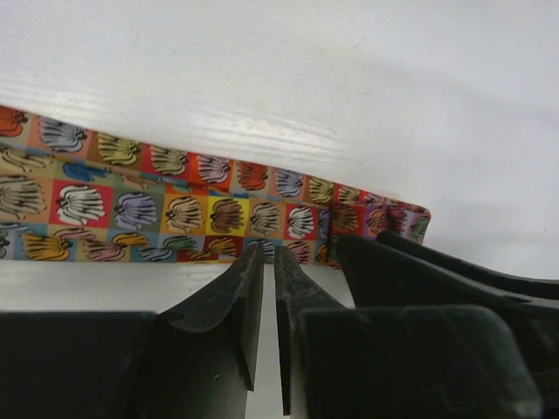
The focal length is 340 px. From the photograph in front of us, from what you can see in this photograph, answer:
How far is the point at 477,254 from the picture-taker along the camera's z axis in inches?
11.71

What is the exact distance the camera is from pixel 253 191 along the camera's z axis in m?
0.191

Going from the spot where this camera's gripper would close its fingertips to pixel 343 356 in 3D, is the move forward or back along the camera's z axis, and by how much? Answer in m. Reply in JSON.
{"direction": "back", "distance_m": 0.106}

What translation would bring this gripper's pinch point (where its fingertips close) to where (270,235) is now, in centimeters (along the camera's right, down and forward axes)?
(-0.1, -0.5, 4.2)

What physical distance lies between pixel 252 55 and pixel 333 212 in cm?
10.0

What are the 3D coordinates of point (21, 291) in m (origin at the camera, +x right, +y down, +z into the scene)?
(-0.117, 0.035, 0.152)

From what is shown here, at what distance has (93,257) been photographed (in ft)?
0.527

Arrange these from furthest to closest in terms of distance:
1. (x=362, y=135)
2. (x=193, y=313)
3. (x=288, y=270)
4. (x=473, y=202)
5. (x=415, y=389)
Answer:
(x=473, y=202), (x=362, y=135), (x=288, y=270), (x=193, y=313), (x=415, y=389)

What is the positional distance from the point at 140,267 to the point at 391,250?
12.5 centimetres

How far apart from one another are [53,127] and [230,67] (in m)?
0.087

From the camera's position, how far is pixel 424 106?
24.1 centimetres

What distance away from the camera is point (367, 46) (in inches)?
8.35

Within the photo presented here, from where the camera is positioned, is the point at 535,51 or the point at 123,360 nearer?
the point at 123,360

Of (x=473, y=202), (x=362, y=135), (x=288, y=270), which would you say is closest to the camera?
(x=288, y=270)

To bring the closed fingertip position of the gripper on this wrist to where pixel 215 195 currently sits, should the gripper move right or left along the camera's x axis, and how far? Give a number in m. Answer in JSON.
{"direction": "left", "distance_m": 0.029}

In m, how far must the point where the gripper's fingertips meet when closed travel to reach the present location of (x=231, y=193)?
0.047

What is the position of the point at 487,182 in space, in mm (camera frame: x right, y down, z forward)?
(175, -28, 288)

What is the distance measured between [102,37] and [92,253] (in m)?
0.098

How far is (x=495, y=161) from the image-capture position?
0.945ft

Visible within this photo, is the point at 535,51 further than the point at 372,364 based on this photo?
Yes

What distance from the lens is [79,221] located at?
15.0 cm

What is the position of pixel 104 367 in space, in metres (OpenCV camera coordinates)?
(-0.020, 0.017, 0.038)

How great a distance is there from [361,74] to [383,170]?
6.5cm

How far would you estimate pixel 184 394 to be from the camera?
0.198 ft

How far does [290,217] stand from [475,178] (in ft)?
0.588

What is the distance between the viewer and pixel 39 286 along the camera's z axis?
15.5cm

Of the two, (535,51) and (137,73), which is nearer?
(137,73)
